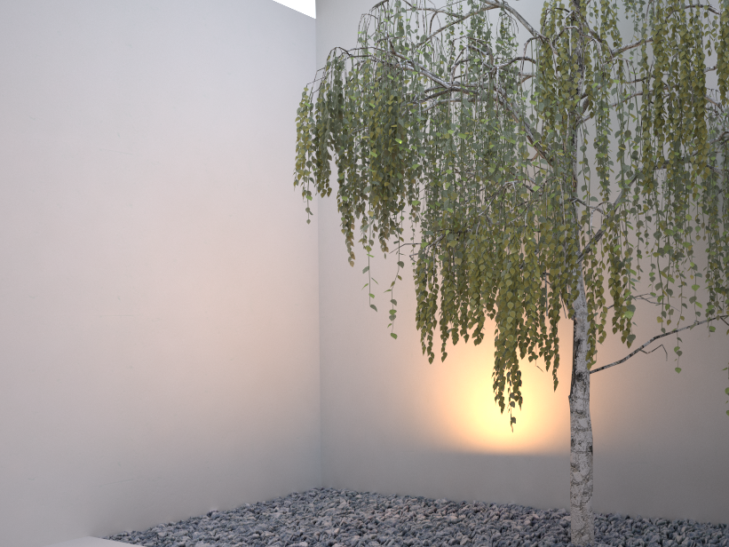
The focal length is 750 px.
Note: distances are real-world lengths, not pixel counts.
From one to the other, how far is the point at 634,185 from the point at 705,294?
0.70 m

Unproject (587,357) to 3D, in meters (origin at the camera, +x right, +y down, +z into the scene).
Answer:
(0.70, 0.27, 2.29)

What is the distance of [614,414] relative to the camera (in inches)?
144

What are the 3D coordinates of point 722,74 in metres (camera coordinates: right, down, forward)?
(1.13, -0.66, 2.27)

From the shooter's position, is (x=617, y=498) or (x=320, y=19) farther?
(x=320, y=19)

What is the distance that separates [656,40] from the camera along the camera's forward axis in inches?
94.4

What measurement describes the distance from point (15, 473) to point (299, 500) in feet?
5.11

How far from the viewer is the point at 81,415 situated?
4.26m

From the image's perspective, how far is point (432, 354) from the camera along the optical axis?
2.75m

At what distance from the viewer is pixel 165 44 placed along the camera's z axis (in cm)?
478

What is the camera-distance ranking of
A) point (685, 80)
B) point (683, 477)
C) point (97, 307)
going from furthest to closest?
1. point (97, 307)
2. point (683, 477)
3. point (685, 80)

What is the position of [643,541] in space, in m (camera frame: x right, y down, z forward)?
(1.21, 1.18, 3.05)

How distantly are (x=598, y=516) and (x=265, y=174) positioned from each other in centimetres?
303

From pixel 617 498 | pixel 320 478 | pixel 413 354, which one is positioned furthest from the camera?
pixel 320 478

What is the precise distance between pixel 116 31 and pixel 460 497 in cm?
322

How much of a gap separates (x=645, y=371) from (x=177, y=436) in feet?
8.70

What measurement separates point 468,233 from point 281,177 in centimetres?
254

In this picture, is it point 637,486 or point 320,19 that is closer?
point 637,486

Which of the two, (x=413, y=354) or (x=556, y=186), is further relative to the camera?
(x=413, y=354)

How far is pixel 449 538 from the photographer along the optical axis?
11.3 feet

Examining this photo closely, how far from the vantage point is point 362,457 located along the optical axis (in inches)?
195

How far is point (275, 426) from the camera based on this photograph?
5033 mm

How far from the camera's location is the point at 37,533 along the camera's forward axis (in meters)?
4.07
